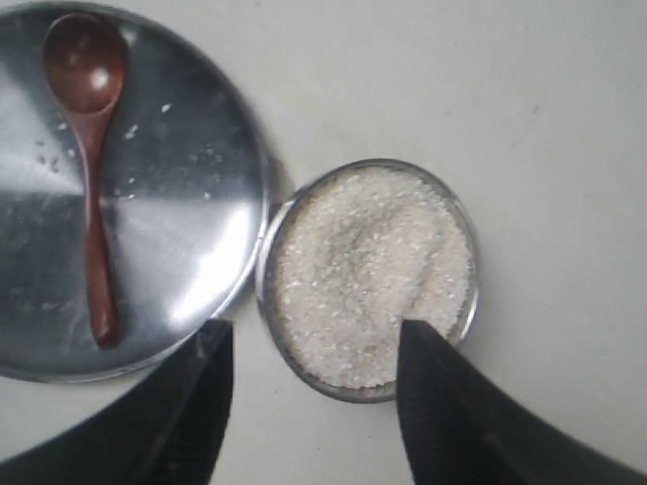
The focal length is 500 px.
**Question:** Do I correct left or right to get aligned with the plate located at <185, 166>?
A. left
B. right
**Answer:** A.

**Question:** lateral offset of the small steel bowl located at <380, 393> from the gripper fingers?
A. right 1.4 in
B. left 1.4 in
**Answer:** A.

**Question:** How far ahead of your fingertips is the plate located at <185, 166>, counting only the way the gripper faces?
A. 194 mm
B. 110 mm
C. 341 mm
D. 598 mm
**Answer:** A.

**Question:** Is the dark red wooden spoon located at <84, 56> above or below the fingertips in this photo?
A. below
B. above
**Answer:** B.

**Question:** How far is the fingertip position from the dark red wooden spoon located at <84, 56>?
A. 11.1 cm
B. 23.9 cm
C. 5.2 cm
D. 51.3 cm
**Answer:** B.

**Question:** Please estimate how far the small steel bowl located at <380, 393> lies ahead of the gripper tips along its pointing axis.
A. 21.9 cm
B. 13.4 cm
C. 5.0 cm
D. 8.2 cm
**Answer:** B.

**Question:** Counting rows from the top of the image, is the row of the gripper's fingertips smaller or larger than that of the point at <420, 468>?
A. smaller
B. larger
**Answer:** A.

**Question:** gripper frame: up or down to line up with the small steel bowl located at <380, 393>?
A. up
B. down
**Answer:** B.

